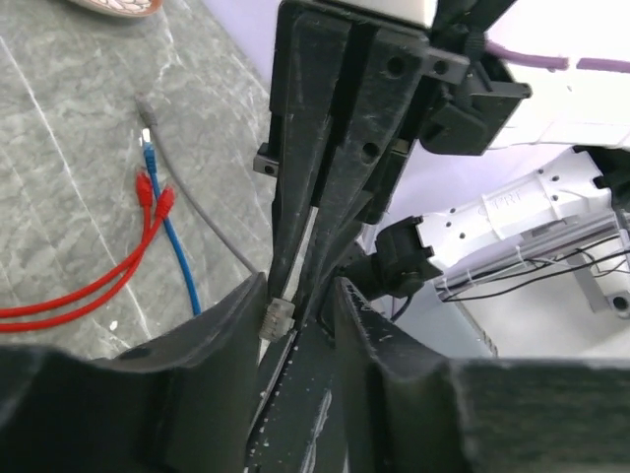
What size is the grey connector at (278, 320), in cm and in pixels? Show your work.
Actual span ≈ 1.6 cm
Opposite edges: (272, 341), (285, 301)
Span in pixels = √((285 − 272)² + (341 − 301)²) = 42 px
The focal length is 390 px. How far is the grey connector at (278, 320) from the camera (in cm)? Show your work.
Distance = focal length × actual span / span in pixels = 390 × 1.6 / 42 = 14.9 cm
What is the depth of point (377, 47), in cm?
14.0
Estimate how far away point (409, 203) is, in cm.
79.9
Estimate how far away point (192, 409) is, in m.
0.067
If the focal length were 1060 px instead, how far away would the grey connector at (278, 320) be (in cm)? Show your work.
Distance = focal length × actual span / span in pixels = 1060 × 1.6 / 42 = 40.4 cm
